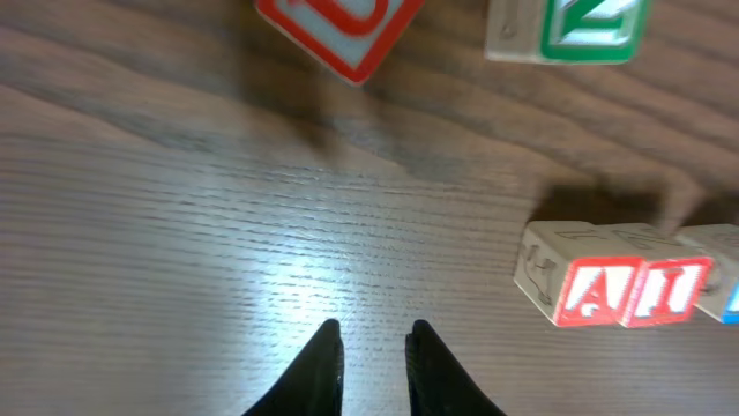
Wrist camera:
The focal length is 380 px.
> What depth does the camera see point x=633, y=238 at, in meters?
0.148 meters
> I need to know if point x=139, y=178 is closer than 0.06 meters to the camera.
No
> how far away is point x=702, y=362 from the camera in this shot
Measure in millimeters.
212 millimeters
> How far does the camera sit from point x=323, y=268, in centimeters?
14.4 centimeters
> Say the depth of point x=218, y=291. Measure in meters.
0.140 meters
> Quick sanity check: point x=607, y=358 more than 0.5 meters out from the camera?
No
